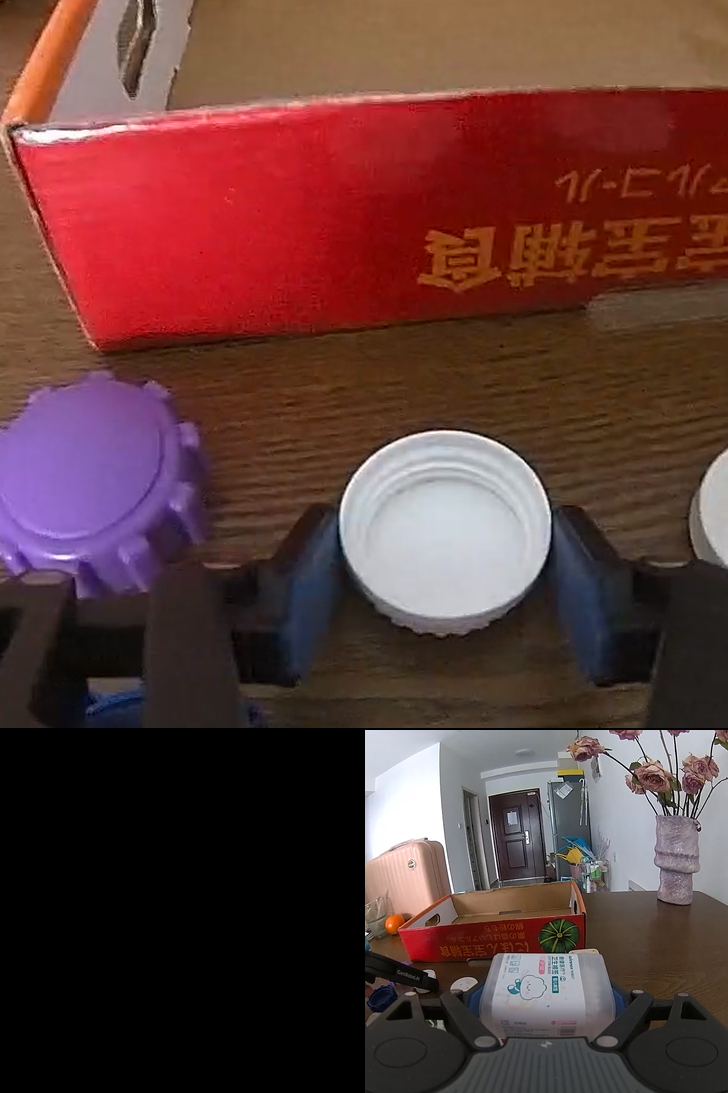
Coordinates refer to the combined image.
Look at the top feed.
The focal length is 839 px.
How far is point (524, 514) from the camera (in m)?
0.152
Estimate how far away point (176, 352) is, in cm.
20.9
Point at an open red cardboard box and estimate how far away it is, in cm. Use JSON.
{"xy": [562, 213], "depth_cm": 19.1}
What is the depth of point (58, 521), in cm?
15.5
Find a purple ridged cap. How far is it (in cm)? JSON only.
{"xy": [92, 488], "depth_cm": 16.1}
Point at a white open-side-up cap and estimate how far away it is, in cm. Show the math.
Pixel: (446, 542)
Opposite edges: (446, 429), (446, 635)
Size in pixels = 635 - 429 = 206 px
Physical size ≈ 3.9 cm
Depth = focal length * physical size / size in pixels = 839 * 3.9 / 206 = 15.9 cm
